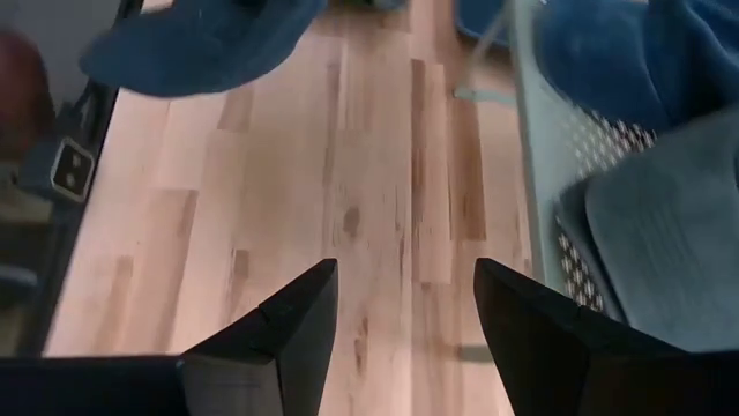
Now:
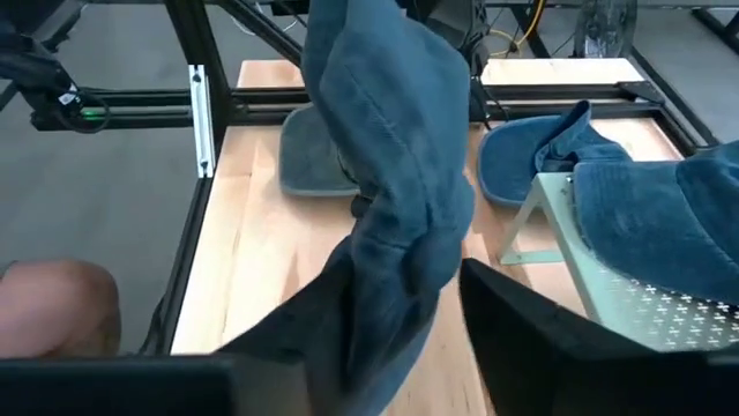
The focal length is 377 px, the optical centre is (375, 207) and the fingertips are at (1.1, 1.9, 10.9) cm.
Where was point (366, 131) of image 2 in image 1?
out of view
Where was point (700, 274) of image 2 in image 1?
[628, 102]
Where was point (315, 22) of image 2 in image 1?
out of view
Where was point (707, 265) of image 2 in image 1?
[636, 93]
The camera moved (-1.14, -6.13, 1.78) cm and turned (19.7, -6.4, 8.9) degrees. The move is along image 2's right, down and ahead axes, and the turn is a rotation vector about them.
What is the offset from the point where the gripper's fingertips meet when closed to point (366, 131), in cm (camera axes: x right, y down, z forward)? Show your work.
Match in image 1: out of view, so can't triangulate
Depth ~ 8.9 cm
Right of the camera = (x - centre x) * depth / focal length = (366 - 375) * 8.9 / 377 = -0.2 cm
Down from the camera = (y - centre y) * depth / focal length = (131 - 207) * 8.9 / 377 = -1.8 cm
Offset = (right, down, depth) - fingertips = (-0.2, -1.8, 8.9) - (1.1, 1.9, 10.9) = (-1.3, -3.7, -2.0) cm
If I closed now, would that point be between the fingertips? no
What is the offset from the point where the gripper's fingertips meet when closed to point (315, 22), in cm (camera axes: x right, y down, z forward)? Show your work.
Match in image 1: out of view, so can't triangulate
Depth ~ 9.5 cm
Right of the camera = (x - centre x) * depth / focal length = (315 - 375) * 9.5 / 377 = -1.5 cm
Down from the camera = (y - centre y) * depth / focal length = (22 - 207) * 9.5 / 377 = -4.7 cm
Offset = (right, down, depth) - fingertips = (-1.5, -4.7, 9.5) - (1.1, 1.9, 10.9) = (-2.6, -6.6, -1.4) cm
If I closed now, would that point be between the fingertips? no
